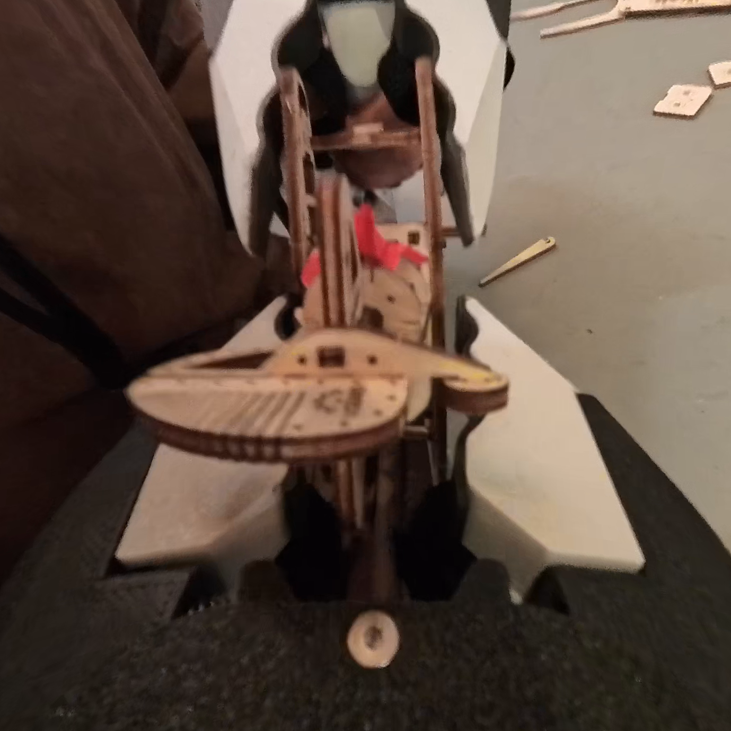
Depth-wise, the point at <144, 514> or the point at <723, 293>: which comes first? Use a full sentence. Comparing the point at <144, 514> and the point at <723, 293>, the smaller distance from the camera belongs to the point at <144, 514>.
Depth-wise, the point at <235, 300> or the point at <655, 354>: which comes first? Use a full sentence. Comparing the point at <235, 300> and the point at <655, 354>, the smaller distance from the camera belongs to the point at <655, 354>.
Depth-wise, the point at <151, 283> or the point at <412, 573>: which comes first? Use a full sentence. Comparing the point at <151, 283> and the point at <412, 573>, the smaller distance from the camera belongs to the point at <412, 573>.
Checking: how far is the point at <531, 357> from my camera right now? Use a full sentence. The point at <531, 357> is at a depth of 102 mm.
